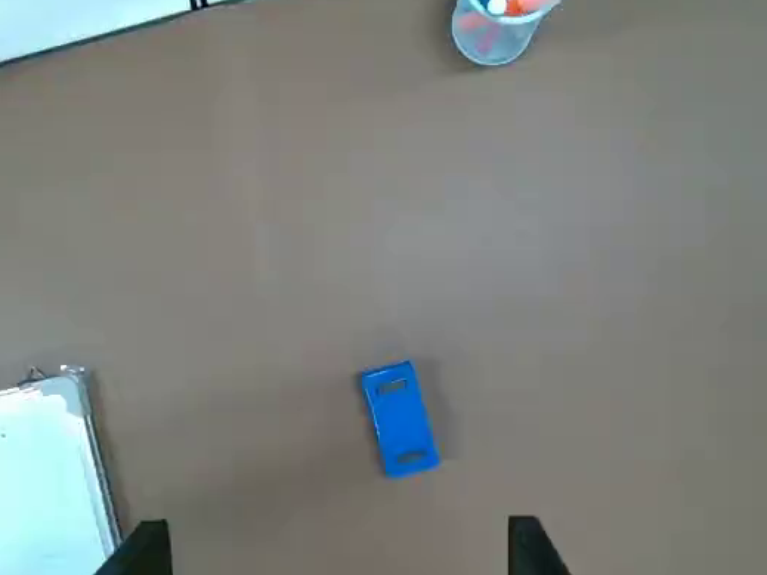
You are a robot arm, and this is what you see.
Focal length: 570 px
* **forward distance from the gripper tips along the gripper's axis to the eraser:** 39.4 cm
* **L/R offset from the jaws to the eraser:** Right: 3.0 cm
